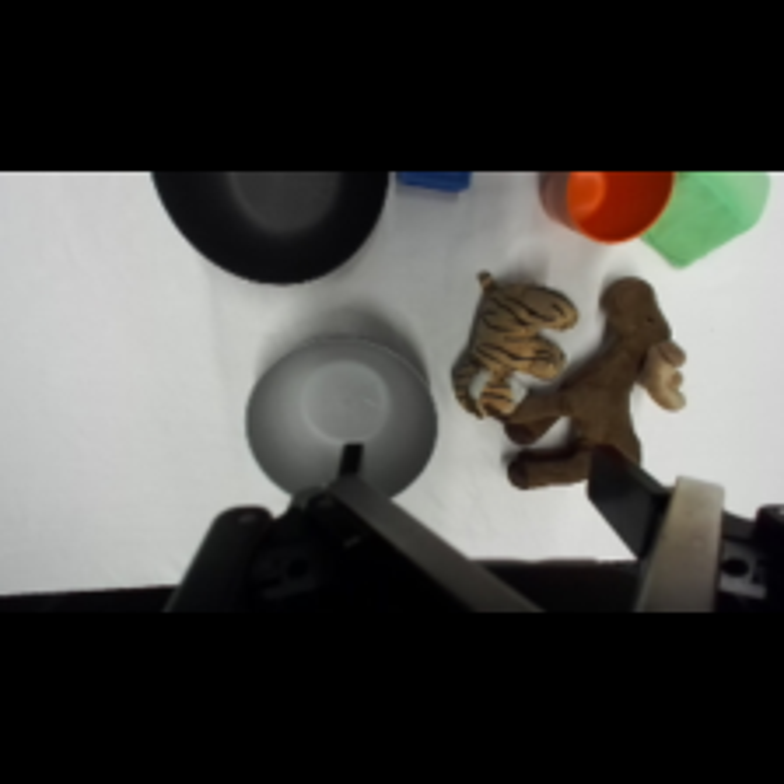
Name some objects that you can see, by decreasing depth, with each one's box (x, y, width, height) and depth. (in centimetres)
1. gray bowl: [248, 340, 190, 157]; 43.7 cm
2. brown moose plush toy: [497, 280, 189, 210]; 38.7 cm
3. black bowl: [154, 172, 234, 112]; 38.0 cm
4. tiger plush toy: [455, 273, 123, 147]; 37.4 cm
5. orange cup: [542, 172, 134, 73]; 36.3 cm
6. green plastic container: [644, 172, 126, 94]; 35.3 cm

